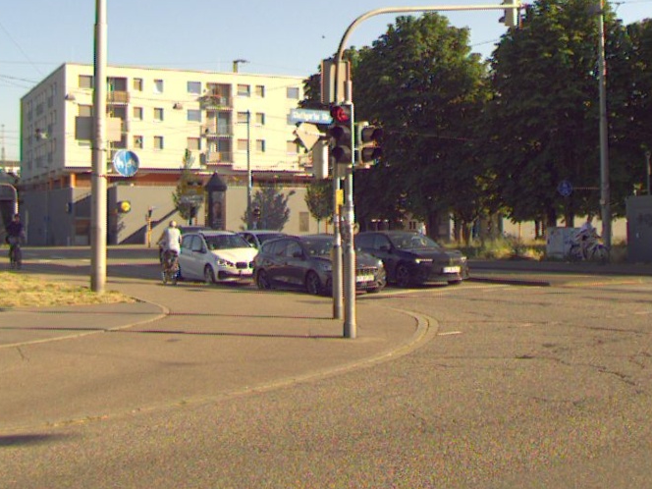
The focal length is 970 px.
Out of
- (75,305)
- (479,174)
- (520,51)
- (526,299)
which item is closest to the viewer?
(75,305)

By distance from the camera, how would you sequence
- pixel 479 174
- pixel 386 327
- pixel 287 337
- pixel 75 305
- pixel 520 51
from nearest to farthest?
1. pixel 287 337
2. pixel 386 327
3. pixel 75 305
4. pixel 520 51
5. pixel 479 174

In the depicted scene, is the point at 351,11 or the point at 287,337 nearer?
the point at 287,337

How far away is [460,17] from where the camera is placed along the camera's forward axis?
55.8 meters

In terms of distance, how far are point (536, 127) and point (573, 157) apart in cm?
272

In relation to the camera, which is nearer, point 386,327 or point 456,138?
point 386,327

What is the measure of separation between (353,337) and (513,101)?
3746cm

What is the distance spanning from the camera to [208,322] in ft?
46.3

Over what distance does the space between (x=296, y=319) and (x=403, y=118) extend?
40.7m

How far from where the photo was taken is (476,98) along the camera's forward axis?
5430cm

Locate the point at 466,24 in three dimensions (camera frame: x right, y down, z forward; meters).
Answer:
(8.22, -12.37, 55.89)

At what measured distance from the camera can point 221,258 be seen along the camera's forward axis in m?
28.2

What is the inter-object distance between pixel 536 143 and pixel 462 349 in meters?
41.8

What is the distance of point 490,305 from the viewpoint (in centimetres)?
1695

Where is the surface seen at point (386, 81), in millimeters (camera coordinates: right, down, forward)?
(3411, -8868, 53983)

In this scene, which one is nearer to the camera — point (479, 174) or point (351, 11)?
point (351, 11)

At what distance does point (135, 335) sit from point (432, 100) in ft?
153

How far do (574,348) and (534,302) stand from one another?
5706 millimetres

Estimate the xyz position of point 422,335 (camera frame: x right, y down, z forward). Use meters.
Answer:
(1.32, 1.18, 13.38)

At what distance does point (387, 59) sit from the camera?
54792mm

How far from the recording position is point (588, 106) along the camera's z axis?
4752 cm

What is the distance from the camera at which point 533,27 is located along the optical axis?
49.1 meters

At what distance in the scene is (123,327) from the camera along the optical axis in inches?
531
